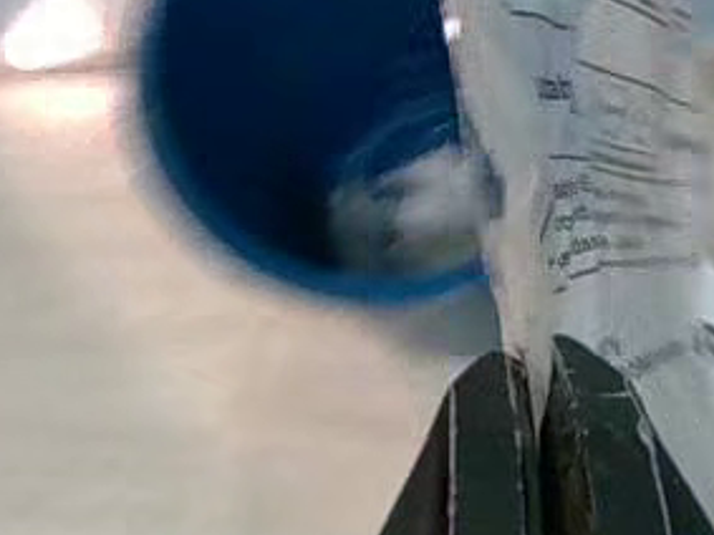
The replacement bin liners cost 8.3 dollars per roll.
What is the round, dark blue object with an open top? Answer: A blue bin or bucket
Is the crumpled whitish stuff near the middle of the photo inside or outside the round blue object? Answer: Inside
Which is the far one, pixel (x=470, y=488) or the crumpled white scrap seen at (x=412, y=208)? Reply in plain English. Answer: That would be the crumpled white scrap seen at (x=412, y=208).
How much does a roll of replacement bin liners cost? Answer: A roll of replacement bin liners costs 8.3 dollars.
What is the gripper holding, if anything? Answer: The gripper is pinching a crumpled whitish wrapper or sheet with dark printing on it.
